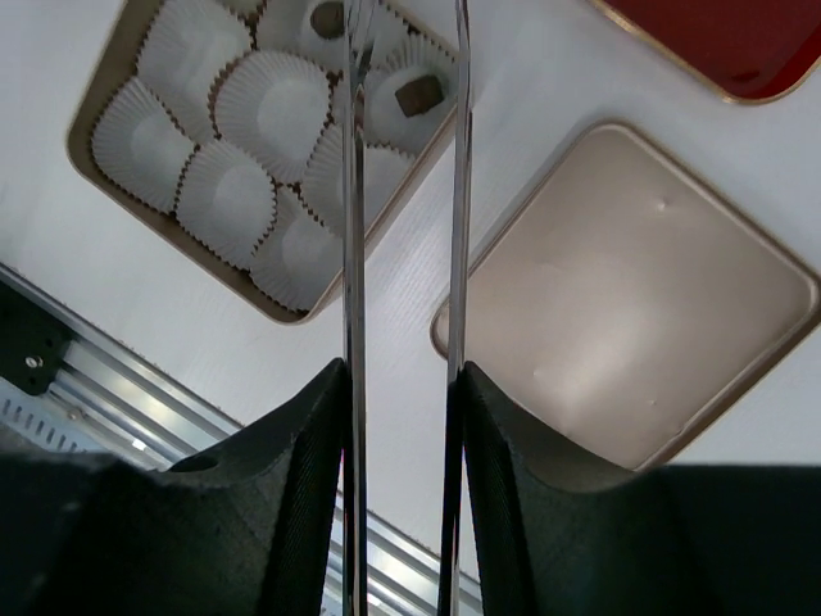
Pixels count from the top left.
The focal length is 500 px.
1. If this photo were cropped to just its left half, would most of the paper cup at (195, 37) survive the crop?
Yes.
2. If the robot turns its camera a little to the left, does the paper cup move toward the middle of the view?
Yes.
